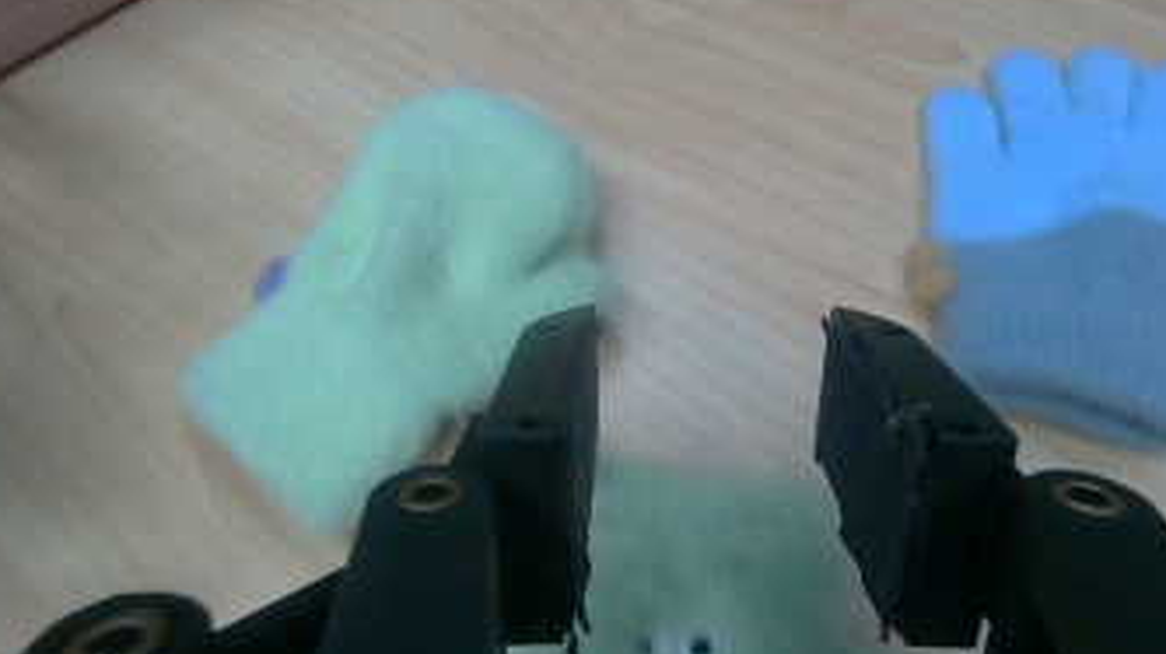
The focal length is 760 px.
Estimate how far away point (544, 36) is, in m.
0.250
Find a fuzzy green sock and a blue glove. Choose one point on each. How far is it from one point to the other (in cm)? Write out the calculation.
Fuzzy green sock: at (439, 260), depth ≈ 18.4 cm
Blue glove: at (1094, 162), depth ≈ 20.0 cm
Gap in the image plane ≈ 17.1 cm
Depth gap = 20.0 − 18.4 = 1.6 cm
Distance = √(gap in the image plane² + depth gap²) = √(17.1² + 1.6²) = 17.2 cm
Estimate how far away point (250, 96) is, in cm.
24.2
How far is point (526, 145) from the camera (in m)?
0.191
